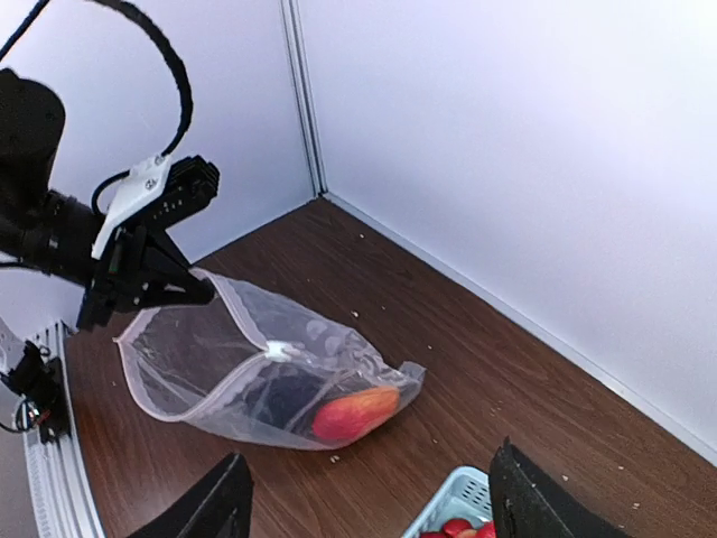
Compute the depth of the spot at (249, 135) in camera coordinates.
[1] 784 mm [2] 408 mm
-> 1
What's the depth of the spot at (491, 137) in this frame?
[1] 495 mm [2] 982 mm
-> 1
Does the spot at (83, 157) or the spot at (612, 75) sit farther from the camera?
[1] the spot at (83, 157) [2] the spot at (612, 75)
-> 1
In the actual world, the spot at (345, 286) is how far from the spot at (307, 22)?
[1] 380 mm [2] 262 mm [3] 552 mm [4] 180 mm
-> 3
